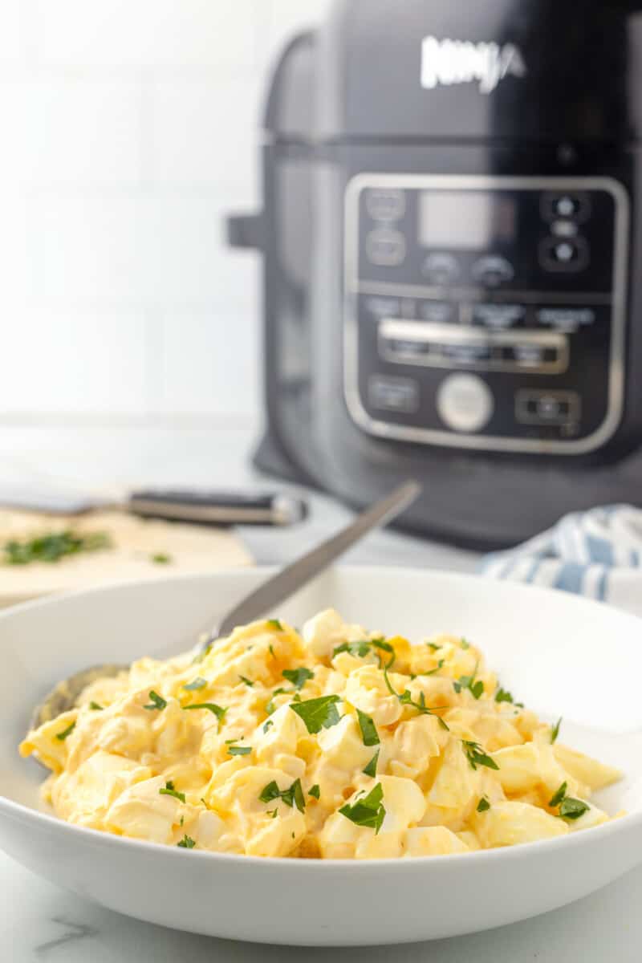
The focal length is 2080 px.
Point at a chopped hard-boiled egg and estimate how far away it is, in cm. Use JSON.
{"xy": [314, 749], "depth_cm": 68.9}
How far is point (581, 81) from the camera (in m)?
0.994
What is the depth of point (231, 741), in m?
0.704
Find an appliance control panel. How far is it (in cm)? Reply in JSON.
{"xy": [486, 310], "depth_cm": 103.1}
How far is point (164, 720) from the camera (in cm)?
71.5
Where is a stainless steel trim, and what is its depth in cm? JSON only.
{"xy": [474, 438], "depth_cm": 104.9}
